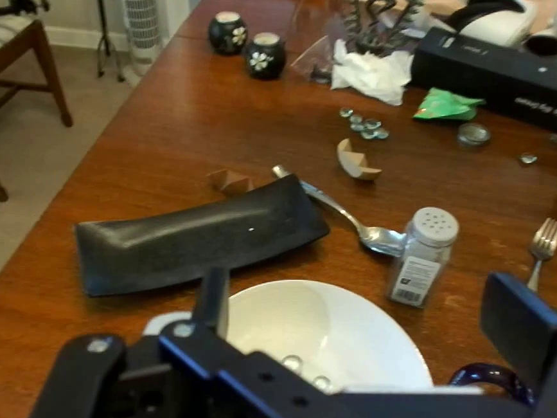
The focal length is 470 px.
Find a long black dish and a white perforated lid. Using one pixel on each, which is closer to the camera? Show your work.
Long black dish: pixel (196, 238), depth ≈ 50.9 cm
White perforated lid: pixel (435, 226), depth ≈ 42.5 cm
Comparison: 42.5 < 50.9
Answer: white perforated lid
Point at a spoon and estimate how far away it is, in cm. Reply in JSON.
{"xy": [383, 241], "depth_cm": 53.0}
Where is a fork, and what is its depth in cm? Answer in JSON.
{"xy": [543, 245], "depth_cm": 54.8}
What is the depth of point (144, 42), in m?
2.126
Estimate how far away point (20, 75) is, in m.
2.145
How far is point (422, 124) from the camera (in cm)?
70.9
